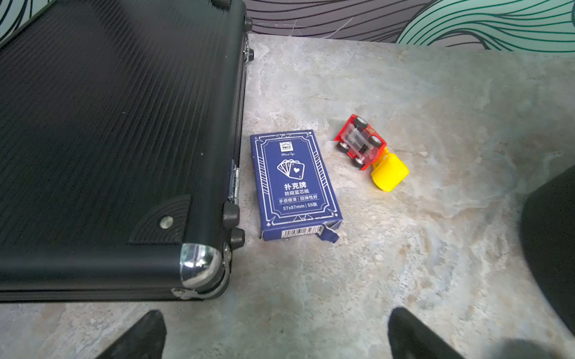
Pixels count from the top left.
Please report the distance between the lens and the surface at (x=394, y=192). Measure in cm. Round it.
It's roughly 21 centimetres from the lens.
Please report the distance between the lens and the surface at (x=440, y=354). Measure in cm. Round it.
It's roughly 7 centimetres from the lens.
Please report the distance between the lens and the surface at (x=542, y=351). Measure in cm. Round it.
It's roughly 15 centimetres from the lens.
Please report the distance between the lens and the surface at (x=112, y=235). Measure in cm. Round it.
It's roughly 10 centimetres from the lens.
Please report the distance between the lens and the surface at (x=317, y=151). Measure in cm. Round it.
It's roughly 20 centimetres from the lens.
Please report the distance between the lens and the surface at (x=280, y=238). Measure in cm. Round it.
It's roughly 17 centimetres from the lens.
